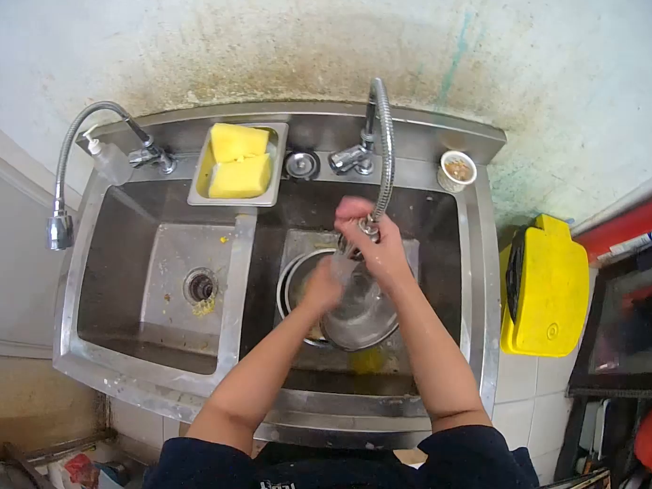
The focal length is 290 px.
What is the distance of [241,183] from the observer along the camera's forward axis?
19.20 inches

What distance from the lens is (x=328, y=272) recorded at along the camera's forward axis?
18.76 inches

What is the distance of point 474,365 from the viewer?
0.455m

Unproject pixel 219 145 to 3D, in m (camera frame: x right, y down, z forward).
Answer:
(-0.208, -0.196, 0.525)

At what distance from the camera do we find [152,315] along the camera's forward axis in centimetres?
76.8

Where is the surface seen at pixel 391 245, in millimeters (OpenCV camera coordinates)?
(84, 1, 370)

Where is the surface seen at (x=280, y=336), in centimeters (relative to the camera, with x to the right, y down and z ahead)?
(-6.4, 13.0, 39.4)

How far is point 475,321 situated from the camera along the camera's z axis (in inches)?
18.69

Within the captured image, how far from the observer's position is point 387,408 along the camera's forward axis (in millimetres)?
456

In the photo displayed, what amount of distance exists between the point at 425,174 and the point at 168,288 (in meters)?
0.786

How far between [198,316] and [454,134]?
31.79 inches

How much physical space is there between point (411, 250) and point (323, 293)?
45.8 centimetres

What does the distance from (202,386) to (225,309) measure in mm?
156

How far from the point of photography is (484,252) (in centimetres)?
50.5

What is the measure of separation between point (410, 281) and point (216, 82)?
0.469 metres

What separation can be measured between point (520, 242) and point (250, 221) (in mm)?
759

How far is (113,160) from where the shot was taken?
0.532 m

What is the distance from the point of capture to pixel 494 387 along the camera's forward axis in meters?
0.427
